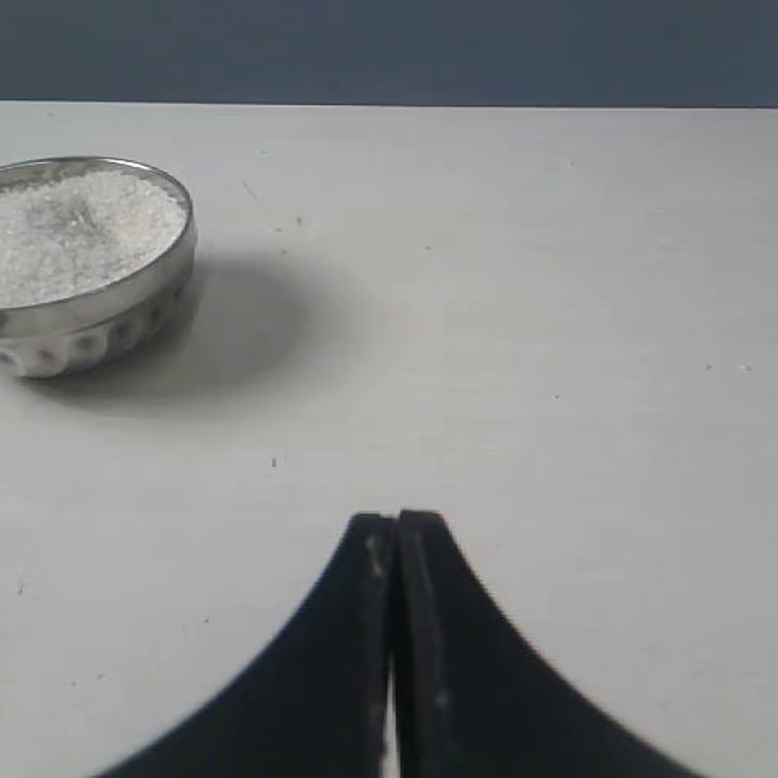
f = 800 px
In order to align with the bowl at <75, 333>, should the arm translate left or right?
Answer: Left
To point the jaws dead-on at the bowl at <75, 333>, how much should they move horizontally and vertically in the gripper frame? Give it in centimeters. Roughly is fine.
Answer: 14 cm left, 4 cm down
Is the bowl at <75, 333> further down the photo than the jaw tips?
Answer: No
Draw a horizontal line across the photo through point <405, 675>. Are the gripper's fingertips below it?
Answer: No
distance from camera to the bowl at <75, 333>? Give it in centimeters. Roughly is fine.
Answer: 35 cm
